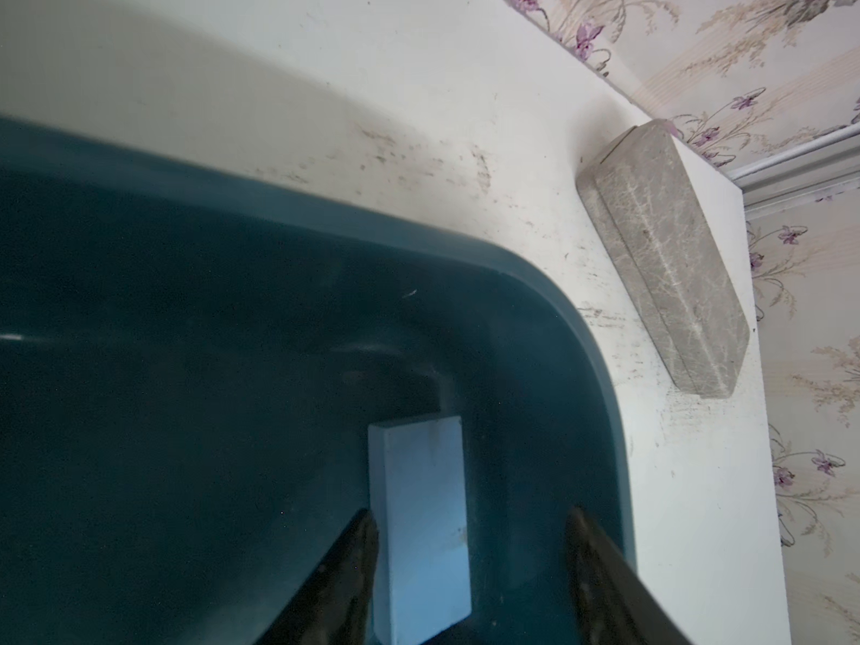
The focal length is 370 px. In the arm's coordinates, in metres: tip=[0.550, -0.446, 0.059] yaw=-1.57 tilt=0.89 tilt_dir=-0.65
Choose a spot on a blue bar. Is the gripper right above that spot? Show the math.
Blue bar: pixel (419, 522)
Spot straight below the gripper: (425, 502)
Error right in the picture: about -0.002 m
Error up in the picture: about -0.005 m
Picture right, in the arm's axes = (cos(yaw), sin(yaw)) = (cos(-1.57), sin(-1.57)) = (0.001, -1.000)
Picture up, in the arm's axes = (-sin(yaw), cos(yaw)) = (1.000, 0.001)
Move = error right * picture right + error up * picture up = -0.002 * (0.001, -1.000) + (-0.005) * (1.000, 0.001) = (-0.005, 0.002) m
Goal = tip + move = (0.550, -0.446) + (-0.005, 0.002) = (0.545, -0.444) m
Distance to move = sqrt((-0.005)^2 + 0.002^2) = 0.005 m
Lined up (within 0.02 m)? 0.005 < 0.02, so yes
